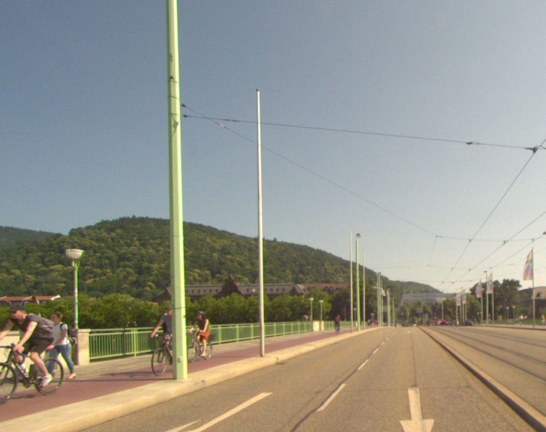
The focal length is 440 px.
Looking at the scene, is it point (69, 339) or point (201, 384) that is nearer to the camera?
point (201, 384)

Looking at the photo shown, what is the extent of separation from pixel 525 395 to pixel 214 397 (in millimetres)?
6751

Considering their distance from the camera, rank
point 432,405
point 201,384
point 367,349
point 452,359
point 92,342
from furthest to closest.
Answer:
point 367,349
point 92,342
point 452,359
point 201,384
point 432,405

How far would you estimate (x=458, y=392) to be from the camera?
8145 millimetres

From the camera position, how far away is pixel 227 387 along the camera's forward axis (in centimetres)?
1133

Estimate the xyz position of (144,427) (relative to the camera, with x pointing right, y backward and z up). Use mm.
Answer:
(-2043, -7528, -3412)

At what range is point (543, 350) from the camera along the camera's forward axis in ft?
49.9

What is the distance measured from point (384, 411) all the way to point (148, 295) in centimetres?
632

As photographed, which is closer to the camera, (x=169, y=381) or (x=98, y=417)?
(x=98, y=417)

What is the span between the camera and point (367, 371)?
12.7 meters

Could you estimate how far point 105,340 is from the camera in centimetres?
1642

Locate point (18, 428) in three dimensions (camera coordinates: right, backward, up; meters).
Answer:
(-3.58, -7.25, -3.13)

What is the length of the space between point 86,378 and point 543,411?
37.2 ft

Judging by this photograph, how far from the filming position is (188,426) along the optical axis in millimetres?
7395

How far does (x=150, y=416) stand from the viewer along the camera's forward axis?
8.45 m

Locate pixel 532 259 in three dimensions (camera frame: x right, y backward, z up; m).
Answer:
(30.97, -48.25, -4.22)

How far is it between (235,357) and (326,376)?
18.6ft

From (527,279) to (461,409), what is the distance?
1953 inches

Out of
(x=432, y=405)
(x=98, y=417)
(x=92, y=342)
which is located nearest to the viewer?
(x=432, y=405)

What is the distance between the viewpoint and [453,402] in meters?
7.20

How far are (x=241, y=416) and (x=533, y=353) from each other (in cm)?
1204

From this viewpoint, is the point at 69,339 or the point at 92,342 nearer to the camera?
the point at 69,339

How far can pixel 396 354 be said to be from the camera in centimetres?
1774
